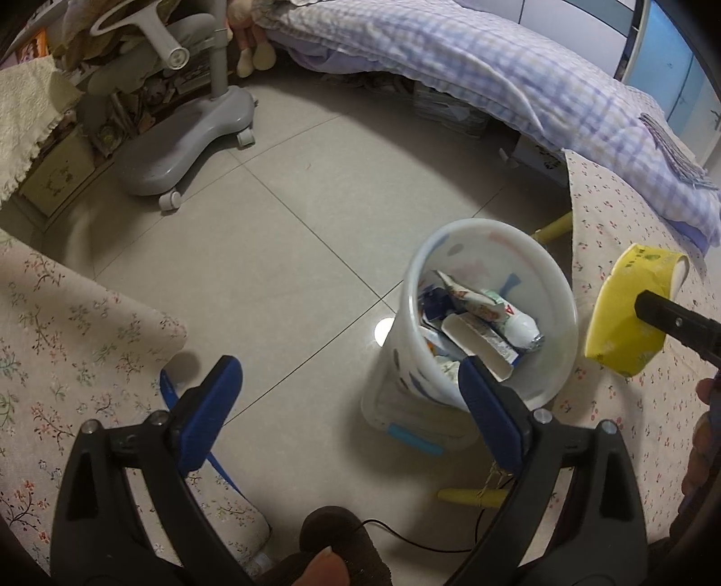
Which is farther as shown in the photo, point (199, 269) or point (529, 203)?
point (529, 203)

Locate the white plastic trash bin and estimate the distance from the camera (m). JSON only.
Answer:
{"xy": [559, 288], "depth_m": 0.226}

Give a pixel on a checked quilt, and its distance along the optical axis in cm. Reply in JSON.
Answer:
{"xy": [495, 67], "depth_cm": 40.9}

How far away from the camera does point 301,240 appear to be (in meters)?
0.612

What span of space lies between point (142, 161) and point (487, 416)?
0.999 m

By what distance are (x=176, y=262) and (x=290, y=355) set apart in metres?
0.381

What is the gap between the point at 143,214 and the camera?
66.9cm

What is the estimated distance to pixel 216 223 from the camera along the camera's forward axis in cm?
64.0

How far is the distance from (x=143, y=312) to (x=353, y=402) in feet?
1.220

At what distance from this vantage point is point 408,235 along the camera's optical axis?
0.619 metres

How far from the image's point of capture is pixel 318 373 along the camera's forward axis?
19.07 inches

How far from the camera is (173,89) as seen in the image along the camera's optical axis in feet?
2.838

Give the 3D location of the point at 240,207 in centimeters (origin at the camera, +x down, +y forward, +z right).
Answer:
(-20.0, 66.2, -28.4)

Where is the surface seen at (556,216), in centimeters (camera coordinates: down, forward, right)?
(-21.2, 66.9, 64.3)

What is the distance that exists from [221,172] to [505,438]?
885 millimetres

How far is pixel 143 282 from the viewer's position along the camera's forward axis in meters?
0.566

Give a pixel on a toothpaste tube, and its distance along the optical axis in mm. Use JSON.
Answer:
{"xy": [490, 310], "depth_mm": 271}

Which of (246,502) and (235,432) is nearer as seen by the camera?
(246,502)

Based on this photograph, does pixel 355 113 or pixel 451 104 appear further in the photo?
pixel 355 113

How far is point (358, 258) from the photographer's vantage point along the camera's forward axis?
0.591 m
